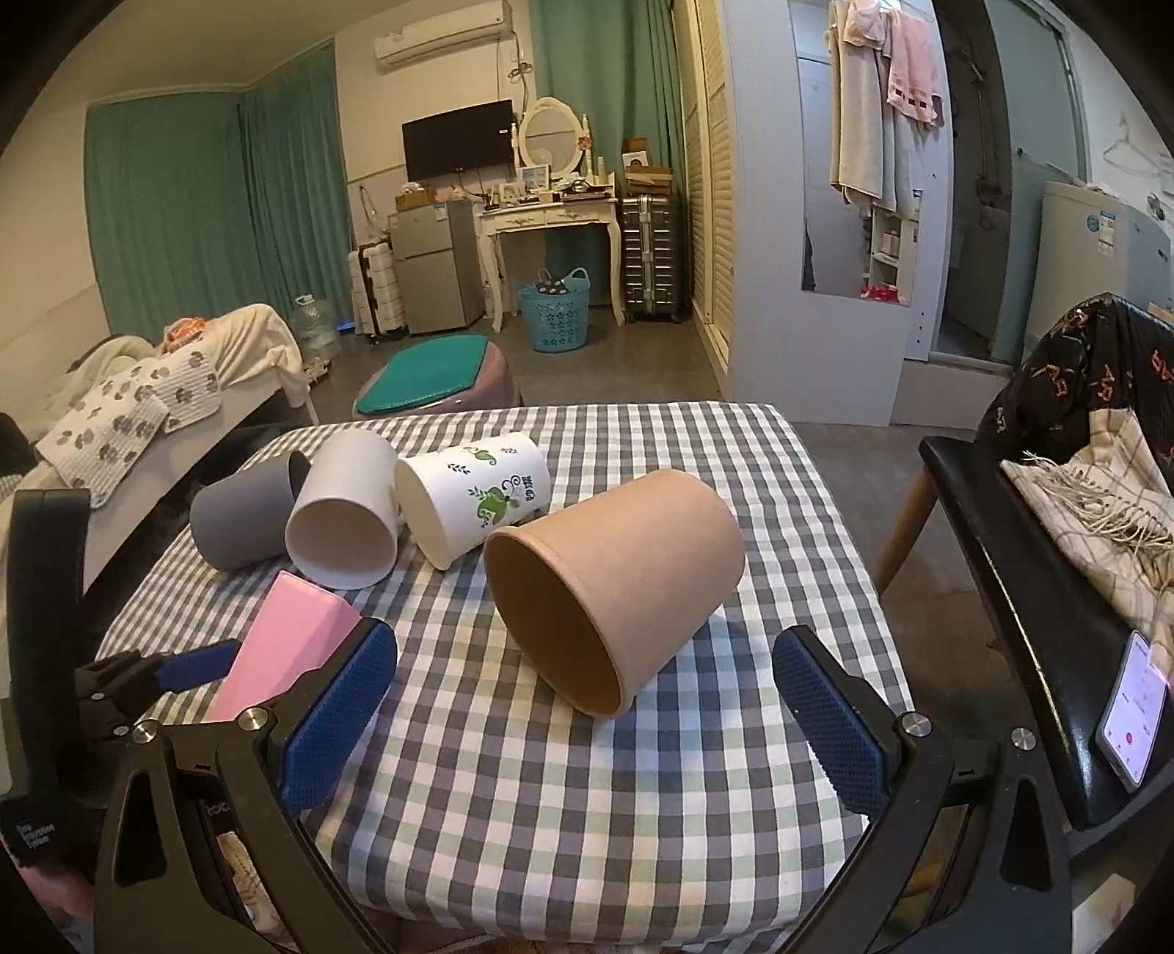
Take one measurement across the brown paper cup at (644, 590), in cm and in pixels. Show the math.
Actual span ≈ 11.5 cm
Endpoints: (513, 639), (745, 553)
Span in pixels = √((745 − 513)² + (639 − 553)²) = 247 px
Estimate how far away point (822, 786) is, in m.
0.14
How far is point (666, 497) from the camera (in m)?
0.19
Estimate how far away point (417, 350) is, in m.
0.78
